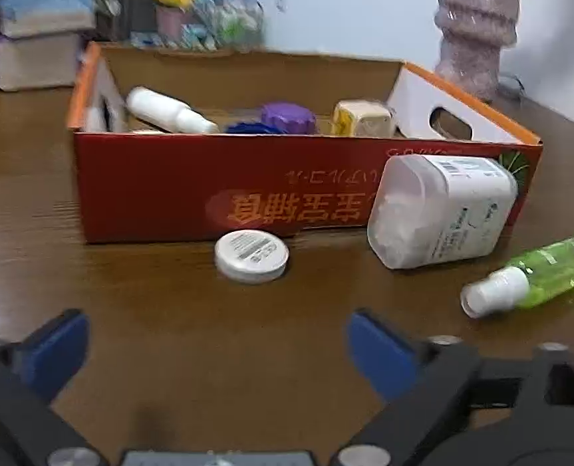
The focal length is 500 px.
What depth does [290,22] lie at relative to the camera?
181.3 centimetres

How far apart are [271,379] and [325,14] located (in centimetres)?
157.7

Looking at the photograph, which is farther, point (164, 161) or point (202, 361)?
point (164, 161)

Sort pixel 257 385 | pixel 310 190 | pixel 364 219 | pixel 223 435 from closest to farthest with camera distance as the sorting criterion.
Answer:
pixel 223 435
pixel 257 385
pixel 310 190
pixel 364 219

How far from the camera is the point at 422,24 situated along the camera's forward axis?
1.13m

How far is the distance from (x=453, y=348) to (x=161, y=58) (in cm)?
41.7

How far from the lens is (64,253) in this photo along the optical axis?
0.26m

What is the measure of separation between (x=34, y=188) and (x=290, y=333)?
0.21 metres

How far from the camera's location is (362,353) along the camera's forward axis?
13.5 centimetres

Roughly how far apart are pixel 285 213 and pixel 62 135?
0.23 metres

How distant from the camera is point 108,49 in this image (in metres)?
0.41

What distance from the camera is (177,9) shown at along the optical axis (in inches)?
94.57

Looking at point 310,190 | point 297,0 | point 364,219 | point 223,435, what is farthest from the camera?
point 297,0

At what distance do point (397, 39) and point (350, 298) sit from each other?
1.13m

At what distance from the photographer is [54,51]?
1.583 feet

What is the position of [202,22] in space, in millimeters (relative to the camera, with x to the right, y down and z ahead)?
(-370, -958, 2100)

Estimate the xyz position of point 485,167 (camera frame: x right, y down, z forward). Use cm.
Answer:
(12.4, -3.8, 29.1)

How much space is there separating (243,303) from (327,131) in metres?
0.27

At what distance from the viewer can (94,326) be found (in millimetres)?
221

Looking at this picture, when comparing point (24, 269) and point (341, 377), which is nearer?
point (341, 377)

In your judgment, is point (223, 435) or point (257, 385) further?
point (257, 385)

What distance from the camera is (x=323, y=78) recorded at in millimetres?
499

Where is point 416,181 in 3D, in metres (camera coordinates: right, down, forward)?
(0.072, -0.028, 0.269)
